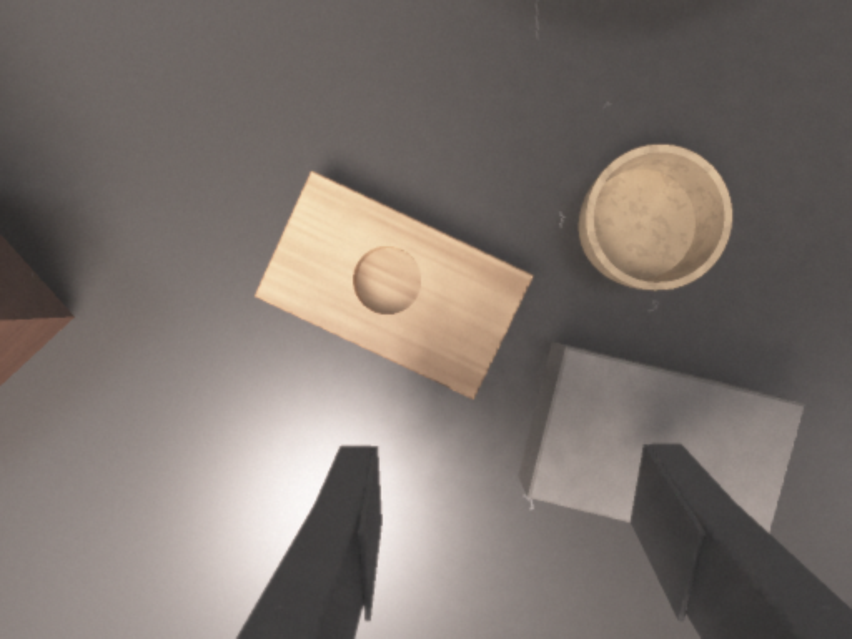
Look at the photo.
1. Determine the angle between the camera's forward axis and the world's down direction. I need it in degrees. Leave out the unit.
3
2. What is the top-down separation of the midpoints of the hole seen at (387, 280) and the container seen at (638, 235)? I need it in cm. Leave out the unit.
7.9
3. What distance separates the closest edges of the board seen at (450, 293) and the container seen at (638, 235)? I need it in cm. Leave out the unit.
1.7
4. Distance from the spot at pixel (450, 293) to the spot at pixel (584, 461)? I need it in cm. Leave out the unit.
6.2
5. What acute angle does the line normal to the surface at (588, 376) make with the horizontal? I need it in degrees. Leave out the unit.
90
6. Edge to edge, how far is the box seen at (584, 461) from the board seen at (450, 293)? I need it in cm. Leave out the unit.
1.6
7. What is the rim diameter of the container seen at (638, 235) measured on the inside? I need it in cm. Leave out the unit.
3.6
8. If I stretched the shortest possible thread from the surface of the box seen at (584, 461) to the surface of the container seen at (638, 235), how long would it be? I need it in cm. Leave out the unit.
2.1
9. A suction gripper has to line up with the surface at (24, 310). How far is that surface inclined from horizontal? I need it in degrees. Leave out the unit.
90
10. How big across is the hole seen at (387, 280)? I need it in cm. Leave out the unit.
2.0
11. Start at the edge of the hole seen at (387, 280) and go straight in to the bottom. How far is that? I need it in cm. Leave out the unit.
0.7
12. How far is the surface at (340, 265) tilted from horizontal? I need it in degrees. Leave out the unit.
0
